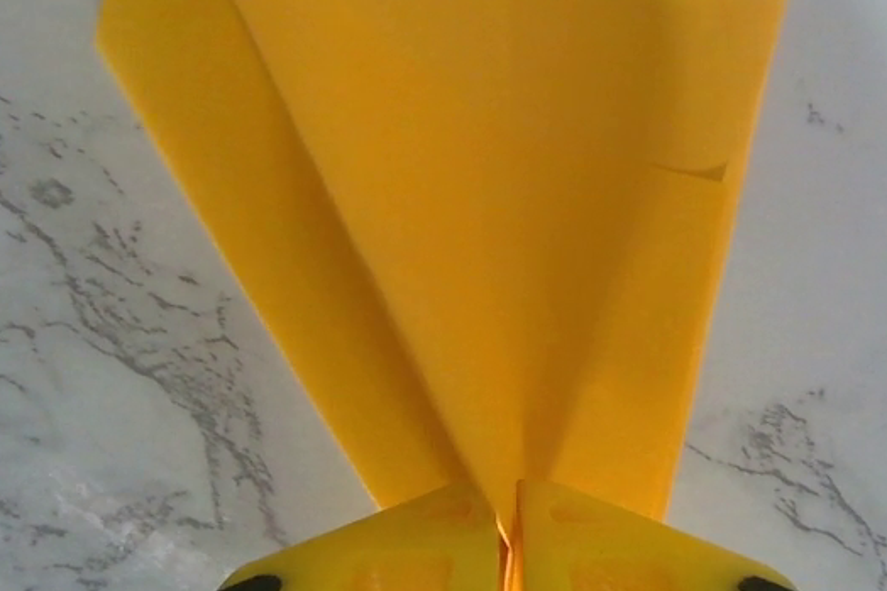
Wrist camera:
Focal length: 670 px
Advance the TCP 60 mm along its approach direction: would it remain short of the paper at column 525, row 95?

no

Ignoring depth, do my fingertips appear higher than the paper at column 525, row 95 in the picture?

no

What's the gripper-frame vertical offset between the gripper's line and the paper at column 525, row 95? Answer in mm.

up by 52 mm

